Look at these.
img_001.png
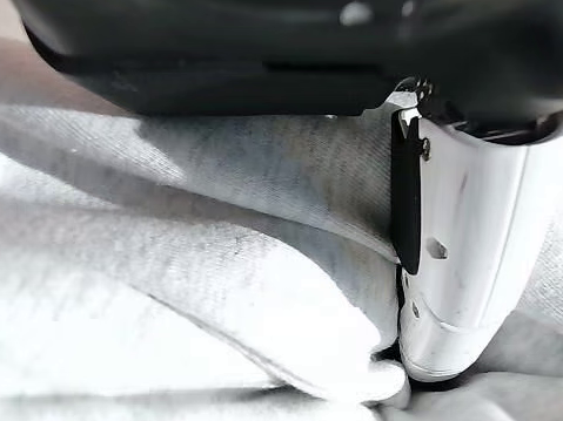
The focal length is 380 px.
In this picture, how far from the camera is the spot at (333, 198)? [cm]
8.4
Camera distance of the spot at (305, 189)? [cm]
8.4
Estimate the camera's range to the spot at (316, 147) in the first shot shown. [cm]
8.4
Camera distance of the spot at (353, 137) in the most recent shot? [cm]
8.2
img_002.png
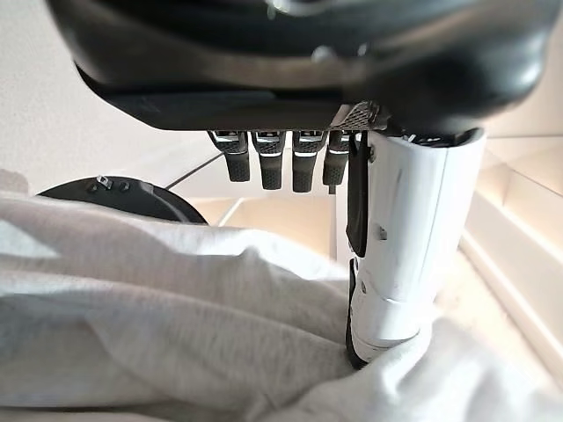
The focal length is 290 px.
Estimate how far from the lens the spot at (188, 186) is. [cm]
115.1
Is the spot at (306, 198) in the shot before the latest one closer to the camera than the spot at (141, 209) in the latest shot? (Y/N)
Y
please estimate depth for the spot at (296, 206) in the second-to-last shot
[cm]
8.3
